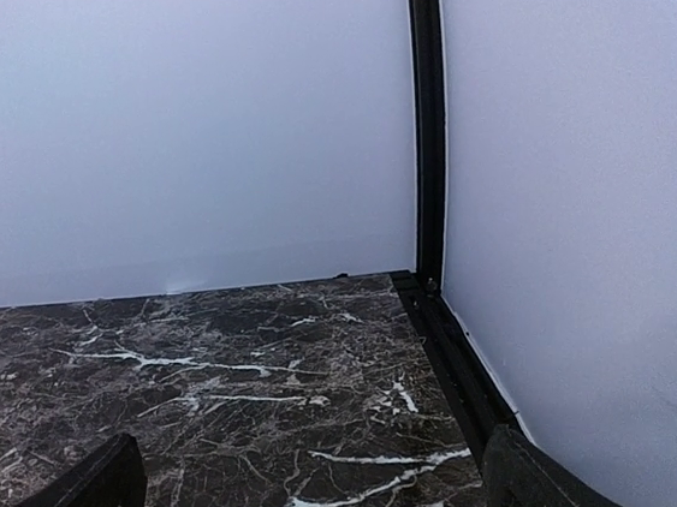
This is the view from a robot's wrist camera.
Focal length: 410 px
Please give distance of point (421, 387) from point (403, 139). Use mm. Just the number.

309

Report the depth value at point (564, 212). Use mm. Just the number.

265

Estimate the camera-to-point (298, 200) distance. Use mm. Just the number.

520

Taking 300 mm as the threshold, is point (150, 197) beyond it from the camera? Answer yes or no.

yes

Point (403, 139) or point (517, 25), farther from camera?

point (403, 139)

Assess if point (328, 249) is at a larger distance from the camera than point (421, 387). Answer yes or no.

yes

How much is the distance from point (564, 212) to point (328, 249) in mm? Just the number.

336

